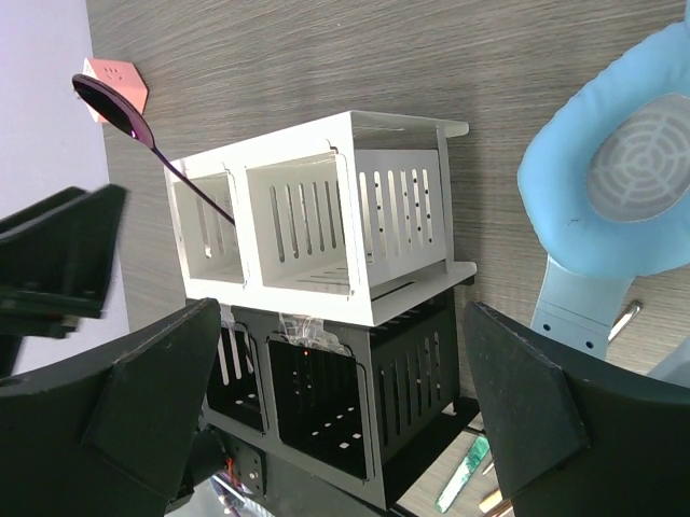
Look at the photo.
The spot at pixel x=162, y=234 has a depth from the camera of 24.4 in.
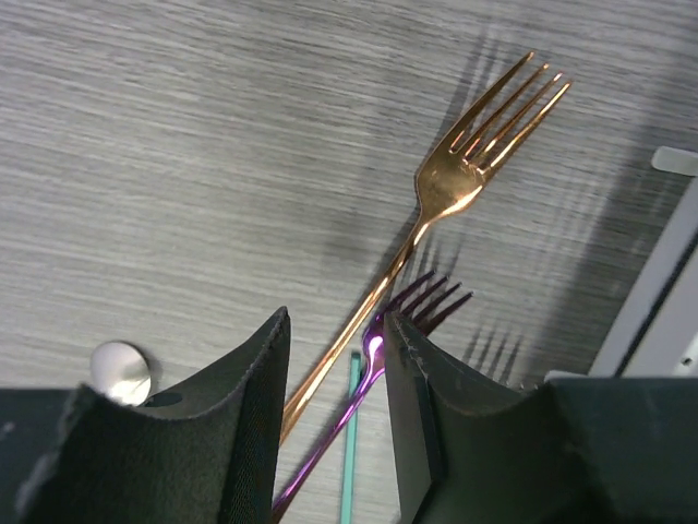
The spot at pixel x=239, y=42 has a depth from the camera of 5.5 in.
